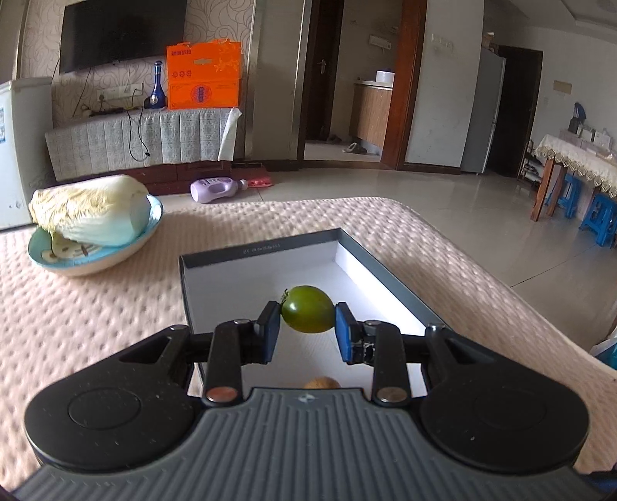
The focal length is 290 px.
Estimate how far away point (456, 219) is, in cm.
176.7
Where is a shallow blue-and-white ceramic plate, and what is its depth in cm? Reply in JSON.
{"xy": [63, 263], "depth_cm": 23.1}
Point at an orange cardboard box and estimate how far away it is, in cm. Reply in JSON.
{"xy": [204, 73], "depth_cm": 126.0}
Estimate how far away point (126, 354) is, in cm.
7.2
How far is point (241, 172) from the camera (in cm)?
180.9
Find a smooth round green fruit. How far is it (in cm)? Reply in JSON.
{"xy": [307, 310], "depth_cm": 14.4}
